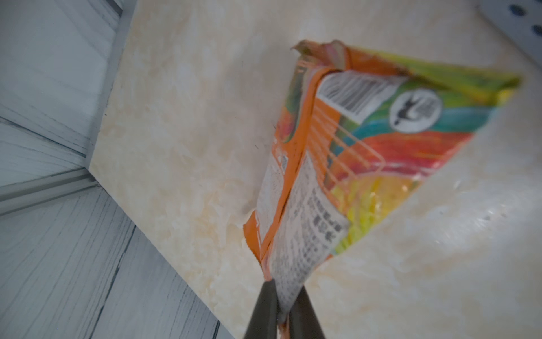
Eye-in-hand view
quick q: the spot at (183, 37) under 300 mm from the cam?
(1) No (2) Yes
2
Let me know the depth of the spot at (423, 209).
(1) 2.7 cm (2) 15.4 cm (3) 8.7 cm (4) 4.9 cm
2
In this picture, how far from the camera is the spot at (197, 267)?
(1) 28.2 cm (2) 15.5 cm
1
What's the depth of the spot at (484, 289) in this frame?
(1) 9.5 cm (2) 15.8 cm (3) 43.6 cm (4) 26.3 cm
2
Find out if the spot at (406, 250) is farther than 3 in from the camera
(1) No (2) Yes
2
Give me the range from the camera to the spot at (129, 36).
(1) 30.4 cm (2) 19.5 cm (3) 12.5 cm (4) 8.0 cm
2
